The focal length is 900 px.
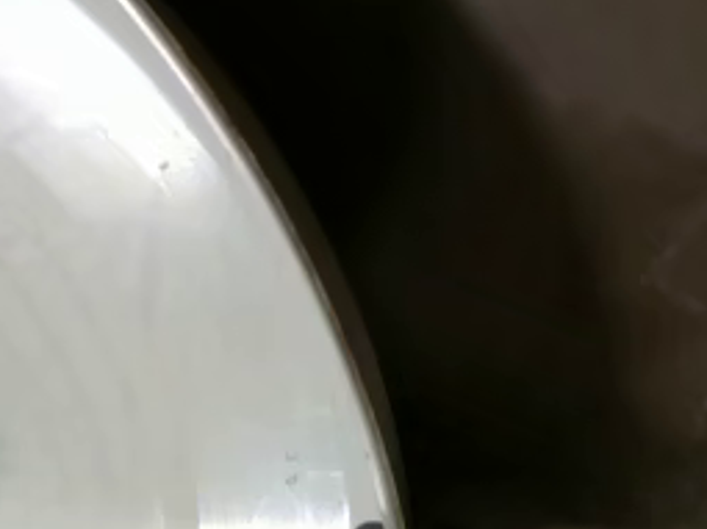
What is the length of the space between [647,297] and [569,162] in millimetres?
16

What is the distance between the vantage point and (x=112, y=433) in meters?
0.121

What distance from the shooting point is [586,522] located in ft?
0.330

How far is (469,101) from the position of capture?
0.091 metres

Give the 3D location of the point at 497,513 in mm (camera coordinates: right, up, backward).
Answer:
(17, -29, -104)

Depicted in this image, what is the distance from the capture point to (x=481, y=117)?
0.298ft

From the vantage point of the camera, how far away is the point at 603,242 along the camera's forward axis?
90mm

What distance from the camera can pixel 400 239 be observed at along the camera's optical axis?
9.9 centimetres

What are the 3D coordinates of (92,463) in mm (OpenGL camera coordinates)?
(-35, -27, -125)

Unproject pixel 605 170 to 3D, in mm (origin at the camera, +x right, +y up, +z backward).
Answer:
(25, 9, -88)

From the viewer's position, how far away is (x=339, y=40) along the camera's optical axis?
0.094 meters

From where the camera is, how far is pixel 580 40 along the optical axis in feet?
0.278

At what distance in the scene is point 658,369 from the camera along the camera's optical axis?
9.2 cm

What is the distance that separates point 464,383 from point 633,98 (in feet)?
0.120
